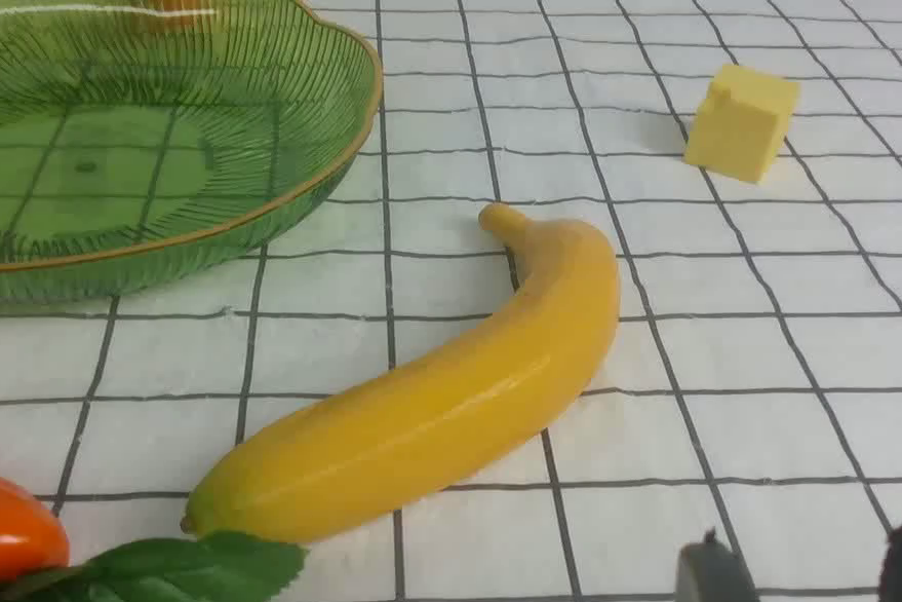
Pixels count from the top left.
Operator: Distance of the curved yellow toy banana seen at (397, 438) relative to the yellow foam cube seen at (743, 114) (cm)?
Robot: 24.3cm
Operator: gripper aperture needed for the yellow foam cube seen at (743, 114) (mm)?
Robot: 38mm
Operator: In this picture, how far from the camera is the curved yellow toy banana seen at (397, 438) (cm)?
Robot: 25.1cm
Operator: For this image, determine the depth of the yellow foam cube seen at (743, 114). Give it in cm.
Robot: 40.0cm
